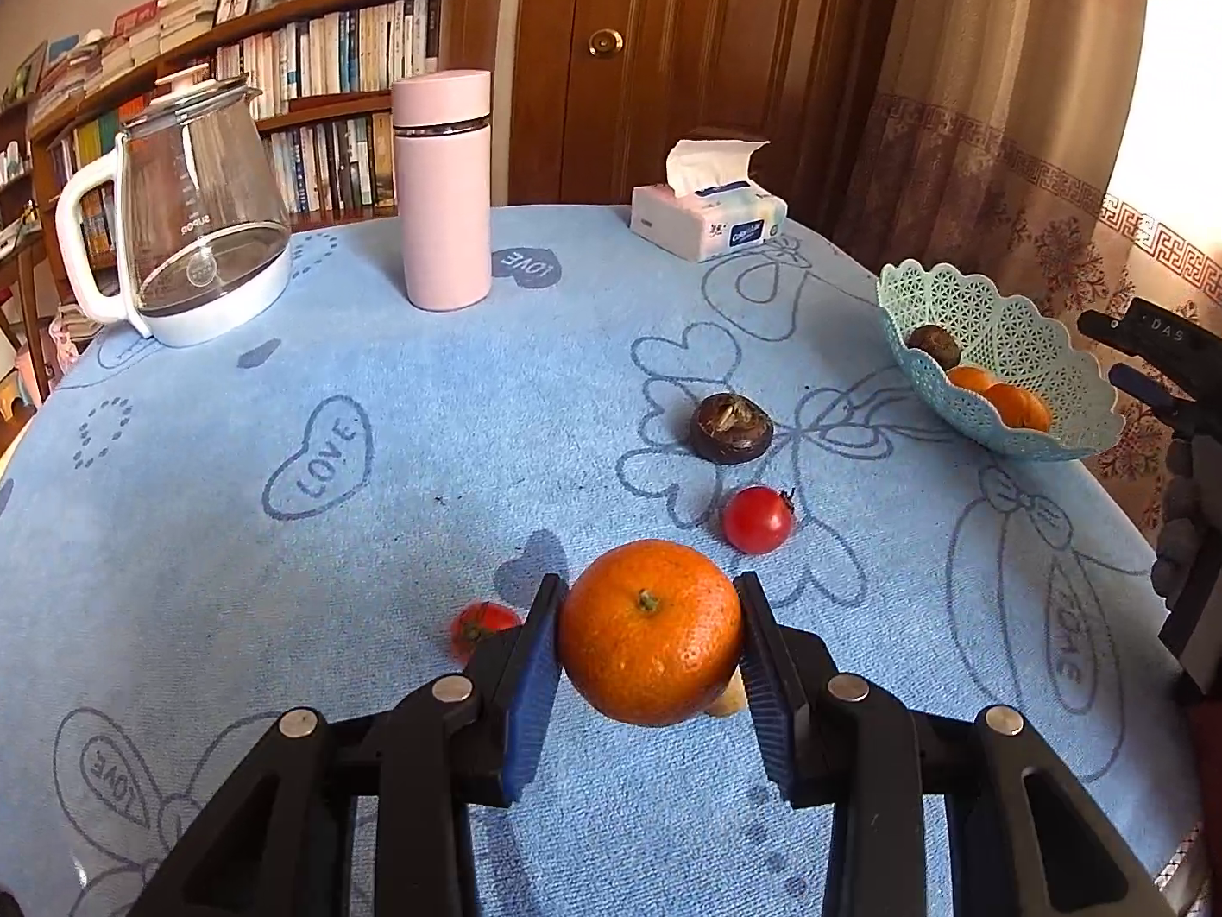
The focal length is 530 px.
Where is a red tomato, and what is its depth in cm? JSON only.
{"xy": [757, 520], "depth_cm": 21.6}
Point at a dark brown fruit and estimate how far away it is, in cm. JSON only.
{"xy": [731, 426], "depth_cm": 25.6}
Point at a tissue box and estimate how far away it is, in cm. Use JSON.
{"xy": [707, 214], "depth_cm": 41.5}
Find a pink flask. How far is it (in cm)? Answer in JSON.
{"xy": [442, 188], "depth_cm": 28.5}
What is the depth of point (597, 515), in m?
0.231
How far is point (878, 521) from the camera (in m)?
0.247
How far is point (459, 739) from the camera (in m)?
0.066
